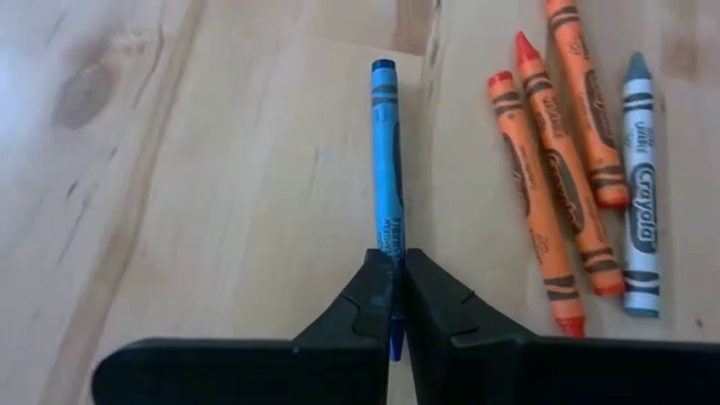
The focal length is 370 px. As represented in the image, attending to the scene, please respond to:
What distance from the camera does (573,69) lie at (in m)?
0.125

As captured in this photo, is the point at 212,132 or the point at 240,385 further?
the point at 212,132

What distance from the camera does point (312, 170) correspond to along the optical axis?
0.119m

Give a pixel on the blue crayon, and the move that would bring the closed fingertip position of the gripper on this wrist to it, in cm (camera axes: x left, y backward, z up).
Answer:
[385,159], offset (0.3, 0.1, 3.3)

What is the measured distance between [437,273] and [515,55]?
0.294ft

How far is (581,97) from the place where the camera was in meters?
0.122

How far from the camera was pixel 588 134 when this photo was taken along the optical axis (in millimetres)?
119

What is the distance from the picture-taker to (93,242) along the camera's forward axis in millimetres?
111

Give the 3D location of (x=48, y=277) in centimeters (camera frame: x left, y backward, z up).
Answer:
(9.4, -10.8, -2.2)

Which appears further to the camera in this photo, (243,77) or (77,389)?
(243,77)

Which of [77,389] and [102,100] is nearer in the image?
[77,389]

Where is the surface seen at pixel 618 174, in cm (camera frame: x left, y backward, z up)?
(-8.1, -11.5, 1.0)

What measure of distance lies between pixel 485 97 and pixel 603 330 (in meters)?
0.084

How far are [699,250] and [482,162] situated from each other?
0.249ft

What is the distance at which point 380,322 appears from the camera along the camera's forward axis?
0.063m

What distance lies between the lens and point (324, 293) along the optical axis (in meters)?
0.110

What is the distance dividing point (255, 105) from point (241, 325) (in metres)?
0.071

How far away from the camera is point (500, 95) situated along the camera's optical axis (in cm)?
12.1
